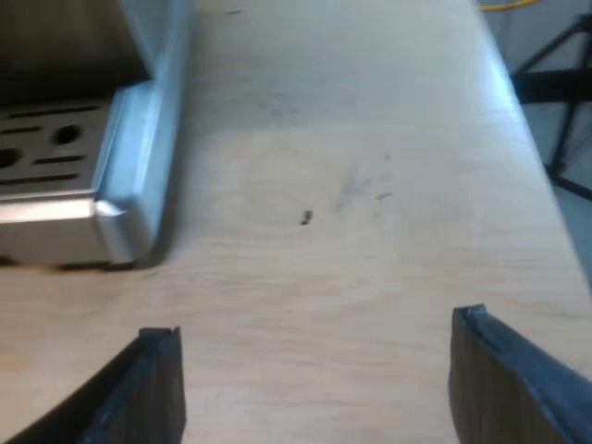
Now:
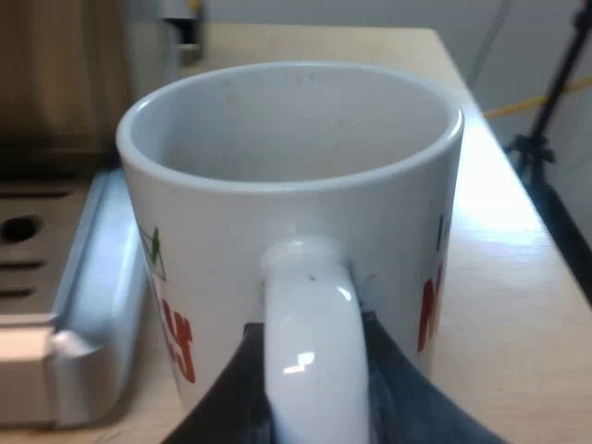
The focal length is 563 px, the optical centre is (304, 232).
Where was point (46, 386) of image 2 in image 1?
[94, 237]
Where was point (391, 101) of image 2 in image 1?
out of view
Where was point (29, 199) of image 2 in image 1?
[71, 112]
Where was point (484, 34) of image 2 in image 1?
out of view
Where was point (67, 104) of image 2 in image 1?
[85, 33]
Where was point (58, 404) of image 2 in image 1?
[105, 249]
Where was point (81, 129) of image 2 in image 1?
[99, 52]
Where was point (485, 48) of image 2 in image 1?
out of view
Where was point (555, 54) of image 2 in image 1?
out of view
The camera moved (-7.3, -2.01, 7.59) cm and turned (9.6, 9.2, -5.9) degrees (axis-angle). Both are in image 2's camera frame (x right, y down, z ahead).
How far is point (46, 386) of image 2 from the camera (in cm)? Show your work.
Same point in image 1: (94, 237)
Lens distortion: small
Without the rotation = (94, 237) rotated by (-9.6, -9.2, 5.9) degrees = (-25, 308)
Shift in y = 308 - 386 = -78 px
Pixels from centre = 308 - 232 = 76 px
Depth = (focal length · move down - pixels from centre · move ahead) / shift = (563 · (-2.01) - 76 · 7.59) / (-78) = (-1131.63 - 576.84) / (-78) = -1708.47 / (-78) = 21.9 cm
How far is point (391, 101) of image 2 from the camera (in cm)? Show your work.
Same point in image 1: out of view, so can't triangulate
Depth by eye ≈ 17.2 cm
